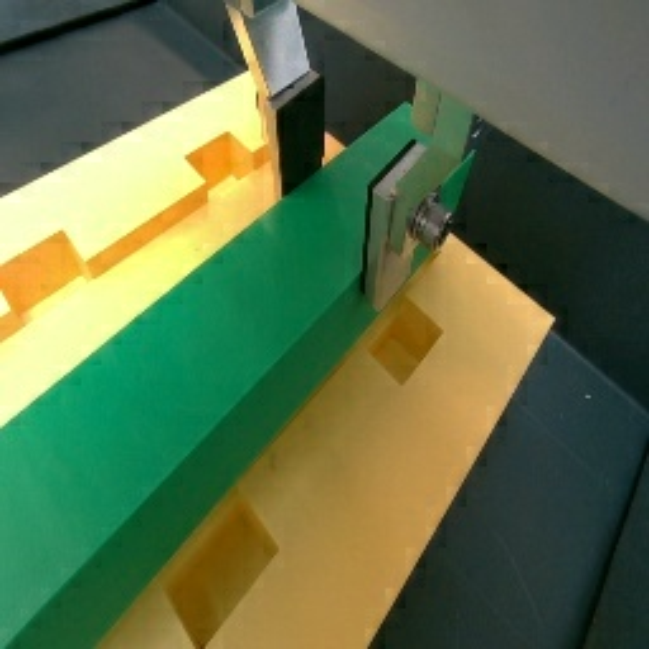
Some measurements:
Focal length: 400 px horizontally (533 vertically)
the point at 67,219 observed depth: 20 cm
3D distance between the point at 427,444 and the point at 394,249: 7 cm
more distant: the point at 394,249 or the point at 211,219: the point at 211,219
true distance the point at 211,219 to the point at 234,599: 14 cm
